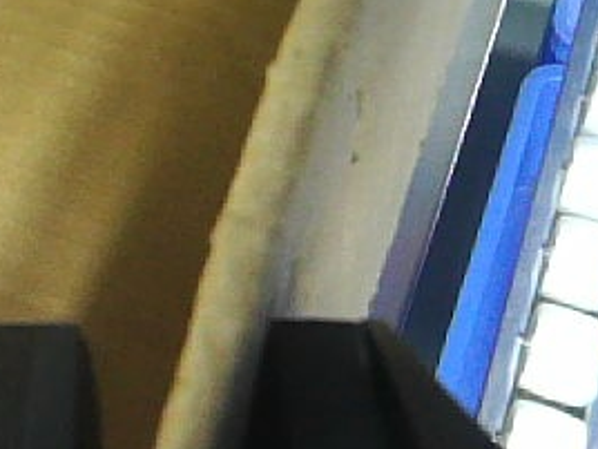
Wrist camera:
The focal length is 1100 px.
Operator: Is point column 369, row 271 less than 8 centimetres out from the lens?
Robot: no
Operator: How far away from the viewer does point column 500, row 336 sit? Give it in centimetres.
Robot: 41.3
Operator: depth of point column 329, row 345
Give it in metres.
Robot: 0.108
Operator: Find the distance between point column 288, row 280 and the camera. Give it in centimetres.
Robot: 11.1
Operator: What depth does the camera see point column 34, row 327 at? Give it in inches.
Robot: 4.2
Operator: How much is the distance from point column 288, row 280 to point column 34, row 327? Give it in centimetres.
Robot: 2.5
